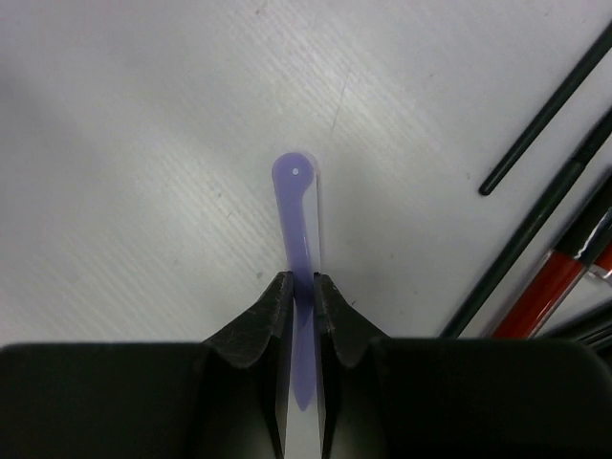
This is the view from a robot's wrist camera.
Okay, point (52, 237) versus point (410, 27): which one's closer to the camera?
A. point (410, 27)
B. point (52, 237)

A. point (410, 27)

How far into the scene is the lilac stick @ (295, 205), counting from the camera?
A. 5.8in
B. 8.6in

A. 5.8in

Calculate the distance from the lilac stick @ (295, 205) to point (410, 27).
A. 3.0in
B. 1.9in
C. 1.2in

A. 3.0in

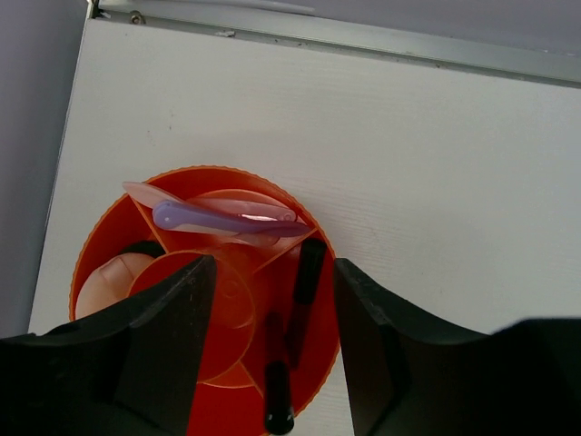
Okay, the metal rail @ (363, 41) versus the orange round holder @ (321, 367): which one's closer to the camera?
A. the metal rail
B. the orange round holder

B. the orange round holder

How far into the scene is point (402, 86), counting from the camera?
A. 17.8in
B. 10.9in
C. 29.3in

B. 10.9in

Calculate the distance from the lilac stick @ (227, 218) to the orange round holder @ (321, 367).
A. 3.9in
B. 2.0in
C. 7.8in
D. 1.0in

A. 3.9in

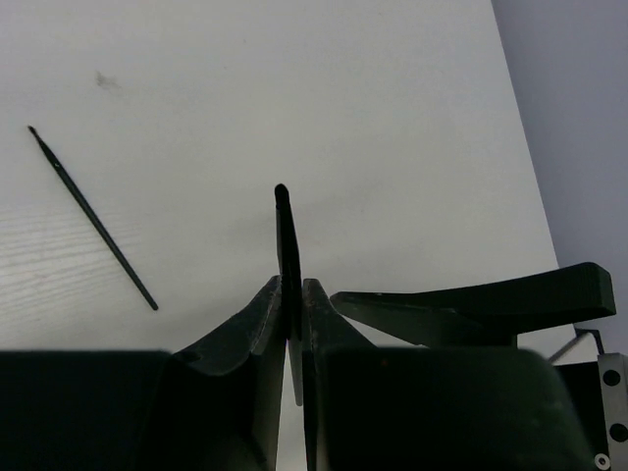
Okay, the thin black pencil @ (285, 235) versus point (503, 319): which one's closer to the camera?
A. point (503, 319)
B. the thin black pencil @ (285, 235)

B. the thin black pencil @ (285, 235)

How far into the scene is point (36, 163), counting from the camera?
A. 6.2in
B. 10.9in

B. 10.9in

Calculate the distance from point (427, 284) to the thin black pencil @ (285, 235).
A. 27.5in
B. 14.4in

B. 14.4in

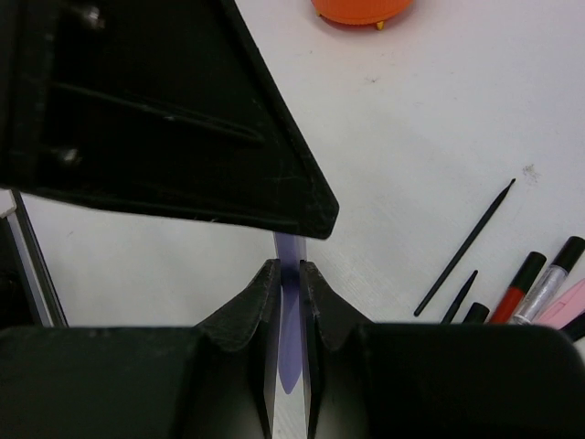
Okay, point (496, 160) versus the lilac stick @ (291, 352): which one's closer to the camera?
A. the lilac stick @ (291, 352)
B. point (496, 160)

A. the lilac stick @ (291, 352)

How far into the scene is point (403, 316), counting from the camera?
A. 11.7in
B. 7.2in

A. 11.7in

Calculate the distance from the lilac stick @ (291, 352) to point (557, 185).
A. 12.3in
B. 6.7in

A. 12.3in

